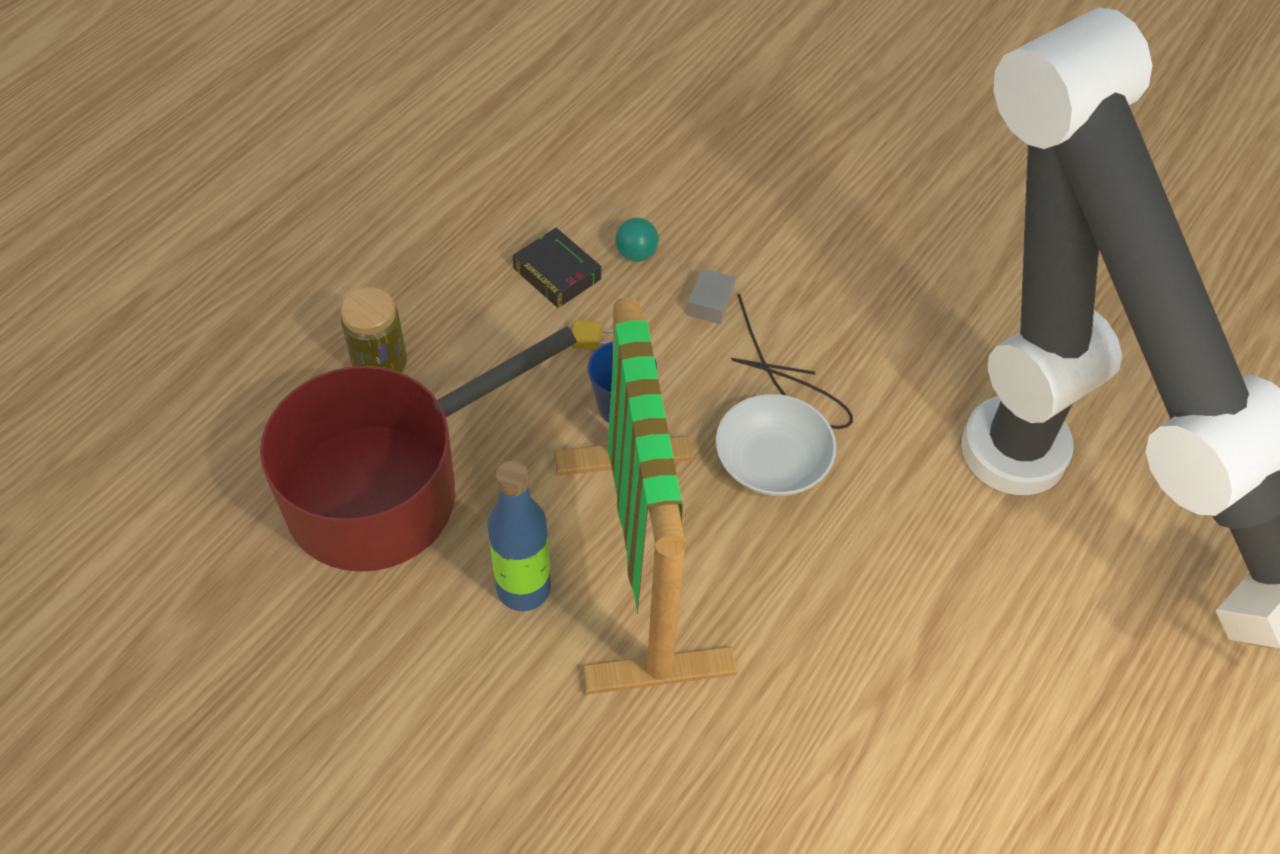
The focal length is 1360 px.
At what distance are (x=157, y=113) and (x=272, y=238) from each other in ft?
0.987

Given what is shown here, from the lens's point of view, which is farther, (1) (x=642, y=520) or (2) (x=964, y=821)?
(2) (x=964, y=821)

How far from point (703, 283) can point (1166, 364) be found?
63.1 cm

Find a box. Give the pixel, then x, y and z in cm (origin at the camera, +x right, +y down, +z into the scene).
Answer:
(557, 267), at (-10.4, -20.1, 171.3)

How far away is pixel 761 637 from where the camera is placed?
57.49 inches

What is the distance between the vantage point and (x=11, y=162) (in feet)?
6.014

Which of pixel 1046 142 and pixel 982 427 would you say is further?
pixel 982 427

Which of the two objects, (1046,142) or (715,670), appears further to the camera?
(715,670)

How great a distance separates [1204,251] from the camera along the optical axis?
179.0cm

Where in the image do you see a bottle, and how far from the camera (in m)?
(518,542), 1.353 m

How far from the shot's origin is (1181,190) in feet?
6.077

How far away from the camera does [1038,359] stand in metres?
1.402

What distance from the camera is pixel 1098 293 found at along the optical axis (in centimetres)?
174.5

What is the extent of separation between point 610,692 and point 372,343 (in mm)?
490

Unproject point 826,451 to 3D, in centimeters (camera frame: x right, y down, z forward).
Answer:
(21.6, 2.8, 157.1)

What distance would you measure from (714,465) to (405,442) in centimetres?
36.2

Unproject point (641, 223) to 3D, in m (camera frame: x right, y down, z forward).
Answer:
(0.002, -0.258, 1.720)

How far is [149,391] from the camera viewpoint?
1625 mm

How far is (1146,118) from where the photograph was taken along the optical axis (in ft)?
6.337
